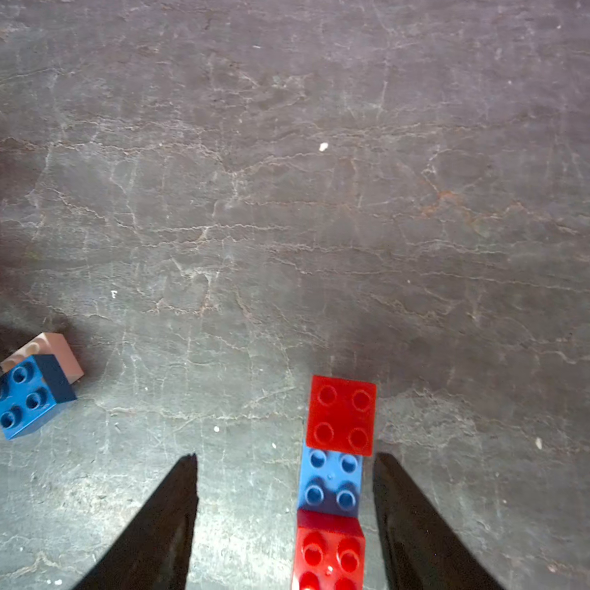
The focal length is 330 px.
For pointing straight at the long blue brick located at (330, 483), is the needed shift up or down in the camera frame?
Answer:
down
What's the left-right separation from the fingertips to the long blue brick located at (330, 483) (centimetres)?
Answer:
right 2.5
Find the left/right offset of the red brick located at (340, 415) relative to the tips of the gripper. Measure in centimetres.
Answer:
right 2.8
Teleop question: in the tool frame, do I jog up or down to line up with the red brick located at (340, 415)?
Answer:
down
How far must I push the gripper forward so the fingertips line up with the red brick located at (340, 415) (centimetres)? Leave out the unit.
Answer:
5.6
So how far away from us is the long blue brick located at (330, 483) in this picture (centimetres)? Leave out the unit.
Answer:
17.3
